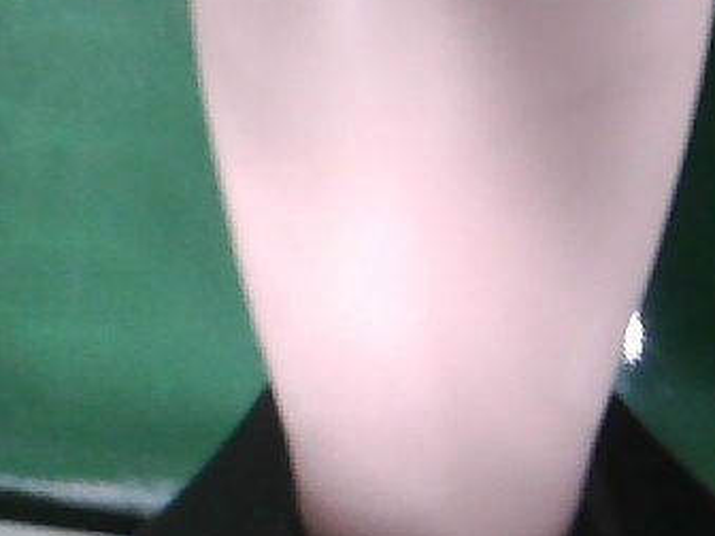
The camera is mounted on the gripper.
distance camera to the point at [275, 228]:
3.4 in.
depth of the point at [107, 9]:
6.6 in.
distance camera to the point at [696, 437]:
8.1 in.
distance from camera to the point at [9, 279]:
7.7 in.
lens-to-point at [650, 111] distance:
3.3 in.
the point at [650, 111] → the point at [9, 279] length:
5.6 in.
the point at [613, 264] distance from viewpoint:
3.4 in.
